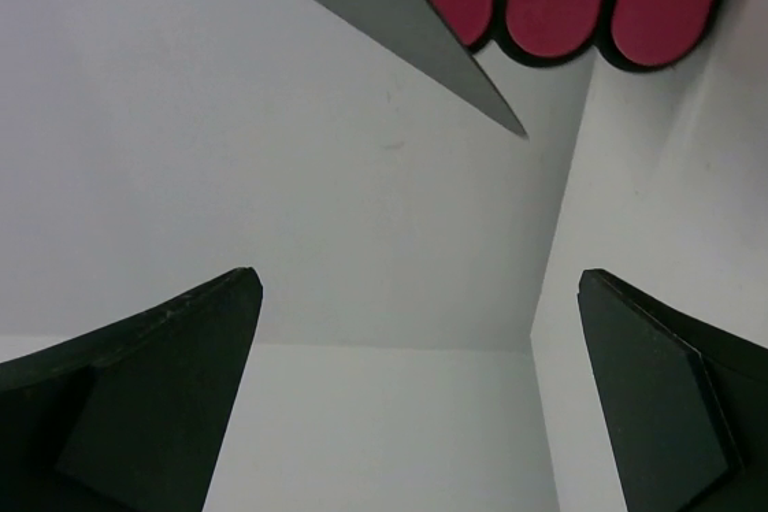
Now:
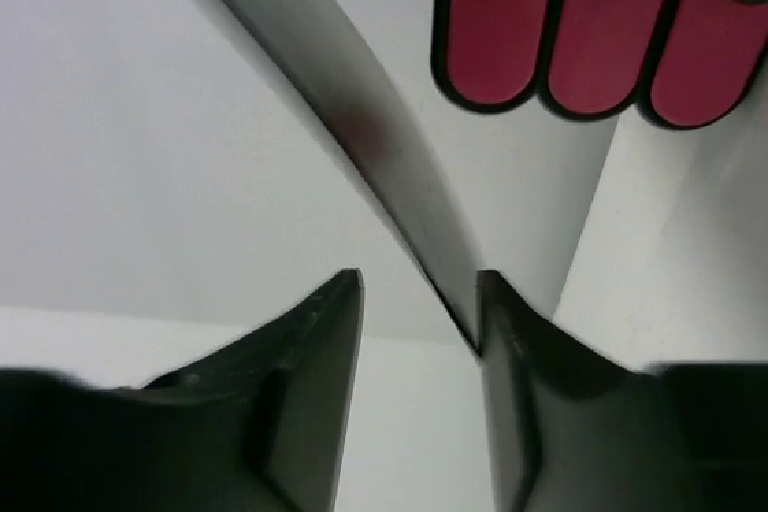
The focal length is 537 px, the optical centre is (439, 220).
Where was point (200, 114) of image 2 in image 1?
[161, 112]
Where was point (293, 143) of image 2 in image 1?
[259, 139]
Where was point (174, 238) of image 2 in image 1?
[139, 249]
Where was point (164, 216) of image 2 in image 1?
[128, 225]
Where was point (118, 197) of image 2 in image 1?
[78, 207]
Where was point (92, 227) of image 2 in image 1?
[51, 241]
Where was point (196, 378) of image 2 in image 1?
on the gripper
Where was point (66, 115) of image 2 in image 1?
[19, 119]
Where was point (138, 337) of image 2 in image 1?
hidden
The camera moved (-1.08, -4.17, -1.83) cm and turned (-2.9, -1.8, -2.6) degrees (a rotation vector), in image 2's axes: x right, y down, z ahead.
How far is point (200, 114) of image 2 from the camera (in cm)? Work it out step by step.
In image 1: (161, 112)
Lens distortion: small
Corrected for the turn = (161, 112) rotated by (2.9, 1.8, 2.6) degrees = (185, 73)
Disparity in y = 73 - 114 = -41 px
Pixels from centre = 73 - 220 = -147 px
Depth = (focal length * move down - pixels from centre * move ahead) / disparity = (537 * (-4.17) - (-147) * (-1.83)) / (-41) = (-2239.29 - 269.01) / (-41) = -2508.3 / (-41) = 61.2 cm
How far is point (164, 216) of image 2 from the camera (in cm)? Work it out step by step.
In image 1: (128, 225)
Lens distortion: small
Corrected for the turn = (128, 225) rotated by (2.9, 1.8, 2.6) degrees = (150, 184)
Disparity in y = 184 - 216 = -32 px
Pixels from centre = 184 - 220 = -36 px
Depth = (focal length * move down - pixels from centre * move ahead) / disparity = (537 * (-4.17) - (-36) * (-1.83)) / (-32) = (-2239.29 - 65.88) / (-32) = -2305.17 / (-32) = 72.0 cm
